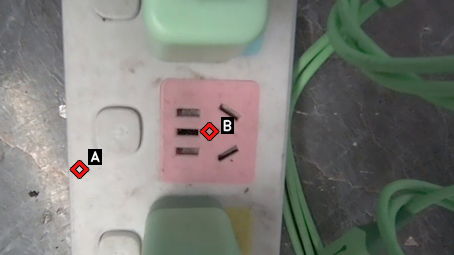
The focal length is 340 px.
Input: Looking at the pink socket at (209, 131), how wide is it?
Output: For the pink socket at (209, 131), the width is 3.4 centimetres.
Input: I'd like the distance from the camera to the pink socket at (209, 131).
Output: From where the picture was taken, the pink socket at (209, 131) is about 11.7 centimetres away.
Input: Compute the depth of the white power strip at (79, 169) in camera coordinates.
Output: The white power strip at (79, 169) lies at roughly 11.7 centimetres from the camera.
